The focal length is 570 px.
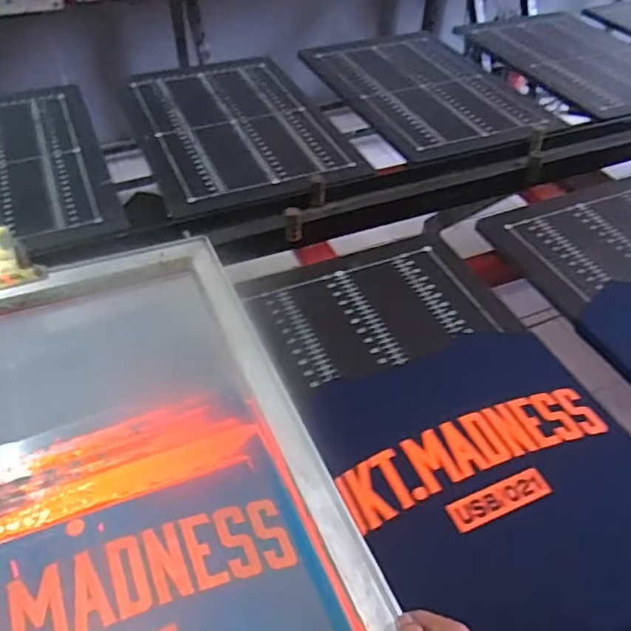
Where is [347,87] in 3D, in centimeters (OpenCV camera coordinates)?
(7.2, -51.3, 129.3)

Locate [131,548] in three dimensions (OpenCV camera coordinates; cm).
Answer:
(-17.1, 21.7, 53.6)

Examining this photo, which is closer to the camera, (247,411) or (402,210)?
(247,411)

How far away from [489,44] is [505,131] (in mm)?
446

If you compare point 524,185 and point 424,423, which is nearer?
point 424,423

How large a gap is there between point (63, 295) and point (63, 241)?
7.80 inches

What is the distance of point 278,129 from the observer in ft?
3.826

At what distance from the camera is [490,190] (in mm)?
1019

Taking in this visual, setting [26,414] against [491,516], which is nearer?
[491,516]

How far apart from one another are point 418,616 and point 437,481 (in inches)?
6.98

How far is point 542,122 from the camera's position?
3.848 ft

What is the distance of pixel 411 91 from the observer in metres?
1.288

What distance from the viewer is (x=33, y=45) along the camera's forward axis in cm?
209.8

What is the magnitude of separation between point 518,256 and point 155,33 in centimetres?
186.7

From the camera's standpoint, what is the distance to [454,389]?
734mm

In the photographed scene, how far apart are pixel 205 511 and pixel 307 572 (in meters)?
0.115

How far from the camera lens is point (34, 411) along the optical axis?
2.290 feet

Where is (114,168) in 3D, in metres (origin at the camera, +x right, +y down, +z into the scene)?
(-0.813, -0.592, 2.320)

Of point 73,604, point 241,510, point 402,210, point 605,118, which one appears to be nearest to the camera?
point 73,604

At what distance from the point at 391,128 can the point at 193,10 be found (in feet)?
3.917

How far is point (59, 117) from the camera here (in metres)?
1.172

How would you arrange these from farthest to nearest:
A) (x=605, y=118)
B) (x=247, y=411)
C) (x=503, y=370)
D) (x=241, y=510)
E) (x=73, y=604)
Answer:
(x=605, y=118), (x=503, y=370), (x=247, y=411), (x=241, y=510), (x=73, y=604)

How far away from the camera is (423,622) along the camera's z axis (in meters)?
0.477
